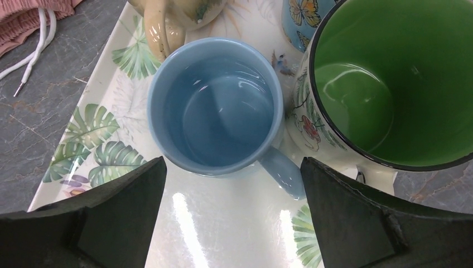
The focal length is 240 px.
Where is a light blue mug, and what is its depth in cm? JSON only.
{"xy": [217, 103], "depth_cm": 21.7}
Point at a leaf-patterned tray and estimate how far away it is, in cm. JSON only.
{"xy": [89, 134], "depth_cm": 25.9}
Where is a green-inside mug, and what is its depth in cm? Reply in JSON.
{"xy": [390, 78], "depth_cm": 20.0}
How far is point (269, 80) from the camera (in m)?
0.156
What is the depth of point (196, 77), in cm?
19.3
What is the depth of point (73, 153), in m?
0.257
